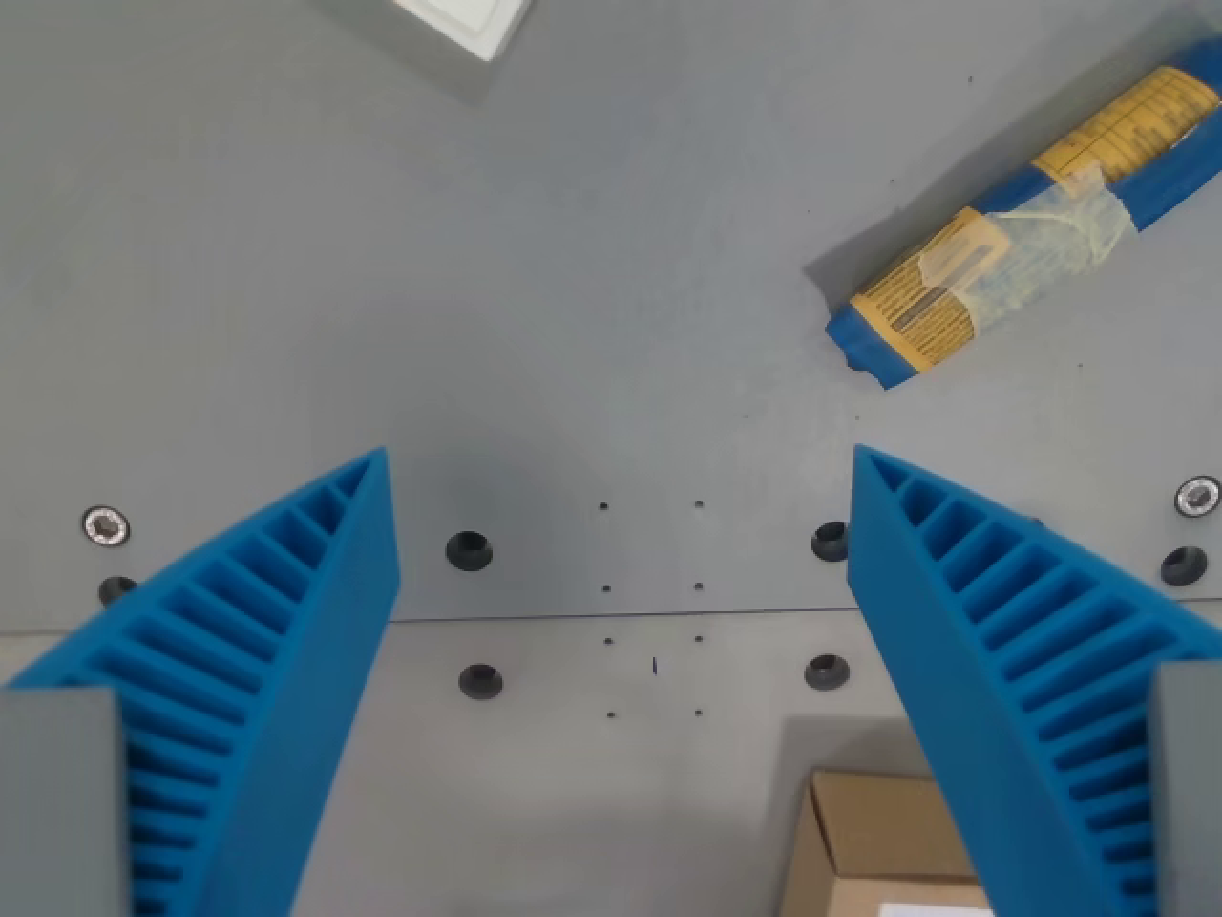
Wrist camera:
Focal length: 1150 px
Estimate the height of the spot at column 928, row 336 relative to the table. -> about 2.8 cm
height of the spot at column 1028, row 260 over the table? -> about 3.0 cm
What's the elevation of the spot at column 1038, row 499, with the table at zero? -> about 0.0 cm
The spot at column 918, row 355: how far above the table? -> about 2.7 cm
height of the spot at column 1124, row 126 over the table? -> about 2.2 cm
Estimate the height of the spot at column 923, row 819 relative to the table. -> about 3.0 cm
